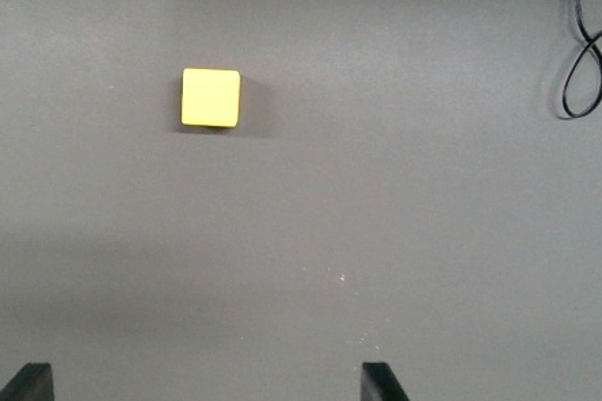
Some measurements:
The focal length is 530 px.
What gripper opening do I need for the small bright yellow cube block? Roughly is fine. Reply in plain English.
That'd be about 5cm.
